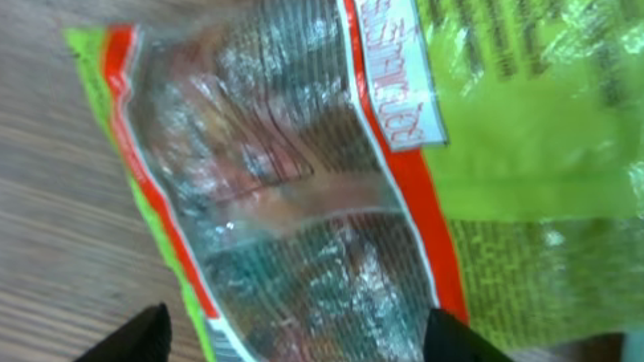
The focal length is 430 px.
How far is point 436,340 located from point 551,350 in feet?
0.338

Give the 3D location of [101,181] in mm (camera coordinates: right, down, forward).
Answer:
(-81, 0, 152)

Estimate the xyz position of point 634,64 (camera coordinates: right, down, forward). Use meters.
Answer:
(0.053, -0.020, 0.075)

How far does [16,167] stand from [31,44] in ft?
0.149

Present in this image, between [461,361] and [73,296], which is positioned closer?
[461,361]

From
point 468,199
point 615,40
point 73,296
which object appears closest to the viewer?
point 615,40

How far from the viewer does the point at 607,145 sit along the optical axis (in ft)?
0.265

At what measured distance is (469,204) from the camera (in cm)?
9.6

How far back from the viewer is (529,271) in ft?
0.332

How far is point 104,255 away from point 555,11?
160 millimetres

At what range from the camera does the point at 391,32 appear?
8.8 cm

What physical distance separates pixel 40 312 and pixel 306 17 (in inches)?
6.17

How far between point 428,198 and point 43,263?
14.8 centimetres

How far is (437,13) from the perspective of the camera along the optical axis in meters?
0.084

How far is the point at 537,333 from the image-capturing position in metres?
0.112

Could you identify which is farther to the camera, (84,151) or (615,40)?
(84,151)

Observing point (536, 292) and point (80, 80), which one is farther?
point (80, 80)

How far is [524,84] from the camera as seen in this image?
0.264 feet

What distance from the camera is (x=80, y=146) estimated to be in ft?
0.489

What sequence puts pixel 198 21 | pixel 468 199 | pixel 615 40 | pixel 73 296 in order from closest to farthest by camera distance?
pixel 615 40
pixel 468 199
pixel 198 21
pixel 73 296

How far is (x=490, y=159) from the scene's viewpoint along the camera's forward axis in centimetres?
8.9

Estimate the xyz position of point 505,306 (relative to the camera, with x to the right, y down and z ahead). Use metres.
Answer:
(0.045, 0.031, 0.108)
